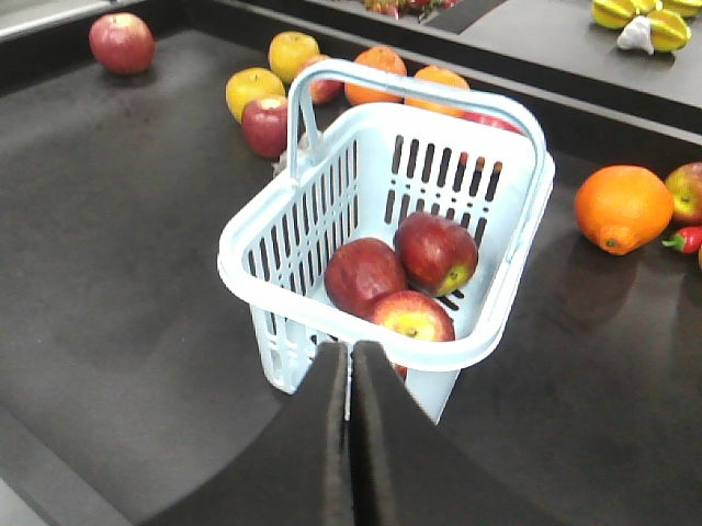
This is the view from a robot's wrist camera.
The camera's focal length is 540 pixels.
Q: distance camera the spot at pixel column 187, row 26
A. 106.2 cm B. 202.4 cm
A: A. 106.2 cm
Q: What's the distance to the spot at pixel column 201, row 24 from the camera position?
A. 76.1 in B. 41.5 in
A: B. 41.5 in
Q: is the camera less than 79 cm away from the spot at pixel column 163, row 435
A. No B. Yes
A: B. Yes
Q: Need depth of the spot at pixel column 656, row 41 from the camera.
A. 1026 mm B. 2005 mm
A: A. 1026 mm
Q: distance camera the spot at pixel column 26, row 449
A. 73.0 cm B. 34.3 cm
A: B. 34.3 cm
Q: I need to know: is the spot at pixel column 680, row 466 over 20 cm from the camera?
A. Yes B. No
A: A. Yes
